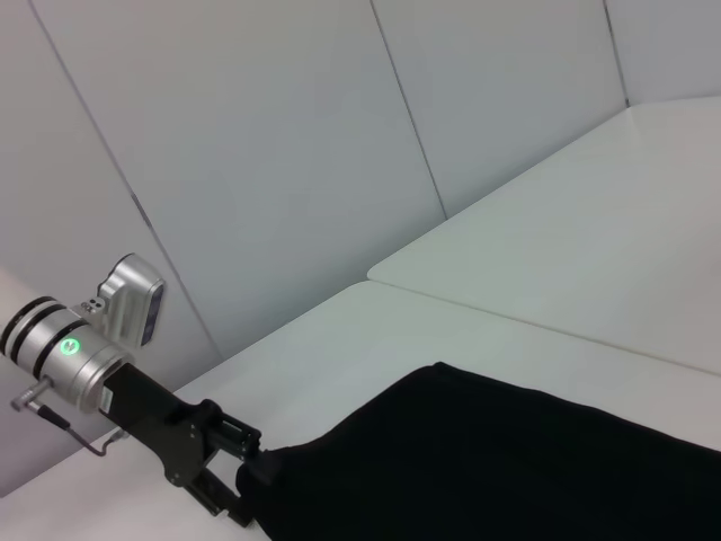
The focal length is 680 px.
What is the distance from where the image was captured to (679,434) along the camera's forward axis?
1.463 feet

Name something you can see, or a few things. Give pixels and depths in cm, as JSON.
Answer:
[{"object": "table", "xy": [541, 283], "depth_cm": 70.0}, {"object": "wall", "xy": [282, 148], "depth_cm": 86.7}]

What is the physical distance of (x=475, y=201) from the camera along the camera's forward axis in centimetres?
102.2

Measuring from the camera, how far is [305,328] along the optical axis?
2.713 feet

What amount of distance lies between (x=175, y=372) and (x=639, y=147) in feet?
2.258

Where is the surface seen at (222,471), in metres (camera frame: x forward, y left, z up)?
(0.615, 0.129, -0.179)

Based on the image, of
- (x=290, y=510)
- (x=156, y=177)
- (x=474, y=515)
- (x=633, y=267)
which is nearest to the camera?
(x=474, y=515)

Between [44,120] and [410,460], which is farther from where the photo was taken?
[44,120]

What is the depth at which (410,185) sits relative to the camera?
0.965 meters

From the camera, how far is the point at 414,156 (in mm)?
957

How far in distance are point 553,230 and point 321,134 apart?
31.8 centimetres

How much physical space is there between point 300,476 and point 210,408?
93 mm

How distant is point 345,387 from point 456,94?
494 mm

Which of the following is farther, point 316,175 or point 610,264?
point 316,175

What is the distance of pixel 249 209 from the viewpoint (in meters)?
0.867

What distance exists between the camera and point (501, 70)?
3.247 ft

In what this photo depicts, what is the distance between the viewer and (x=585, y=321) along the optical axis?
0.605m

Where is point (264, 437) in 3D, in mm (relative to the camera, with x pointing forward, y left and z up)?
(636, 96, -154)
